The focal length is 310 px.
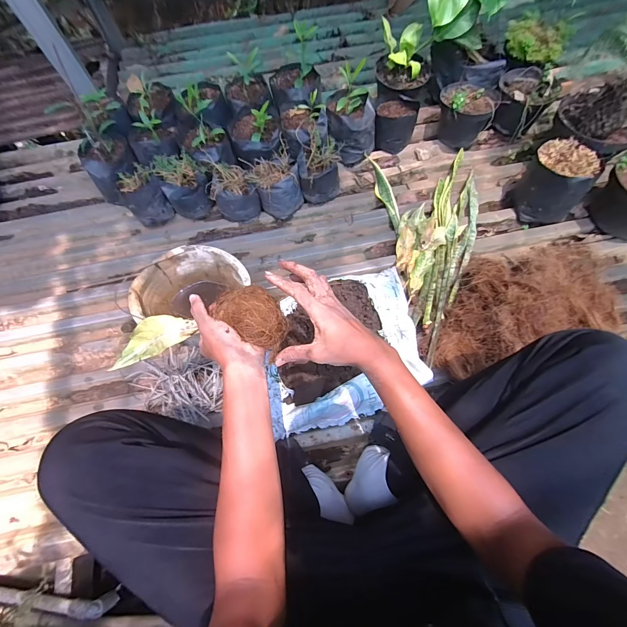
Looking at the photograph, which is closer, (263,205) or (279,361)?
(279,361)

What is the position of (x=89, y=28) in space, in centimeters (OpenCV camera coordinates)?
(-92.4, -117.8, 128.9)

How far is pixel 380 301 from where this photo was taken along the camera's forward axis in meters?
0.74

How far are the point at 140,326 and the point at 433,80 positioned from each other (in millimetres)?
1182

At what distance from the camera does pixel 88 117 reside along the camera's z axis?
2.775 feet

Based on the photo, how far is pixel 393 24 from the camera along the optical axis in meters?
1.34

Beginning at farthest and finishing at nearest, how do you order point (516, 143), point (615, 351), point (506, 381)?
point (516, 143) → point (506, 381) → point (615, 351)

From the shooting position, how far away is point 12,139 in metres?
1.17

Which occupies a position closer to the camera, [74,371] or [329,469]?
[329,469]

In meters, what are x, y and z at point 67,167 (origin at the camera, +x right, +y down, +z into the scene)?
(-0.865, -0.513, 1.098)

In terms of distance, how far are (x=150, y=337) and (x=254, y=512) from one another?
0.971 feet

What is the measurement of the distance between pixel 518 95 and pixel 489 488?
1.13m

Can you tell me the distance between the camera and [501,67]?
933 mm

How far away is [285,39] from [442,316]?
4.362 feet

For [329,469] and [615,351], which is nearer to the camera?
[615,351]

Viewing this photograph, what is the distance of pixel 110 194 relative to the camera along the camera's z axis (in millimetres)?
951

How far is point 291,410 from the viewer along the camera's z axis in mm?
656

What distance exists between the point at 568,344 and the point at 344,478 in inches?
19.15

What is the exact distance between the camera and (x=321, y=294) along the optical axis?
41.2cm

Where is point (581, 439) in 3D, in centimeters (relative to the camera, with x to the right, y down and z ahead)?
(30.6, 14.4, 35.6)

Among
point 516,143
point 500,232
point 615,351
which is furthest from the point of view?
point 516,143

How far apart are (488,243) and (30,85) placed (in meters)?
1.83

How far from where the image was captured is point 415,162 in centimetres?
99.9
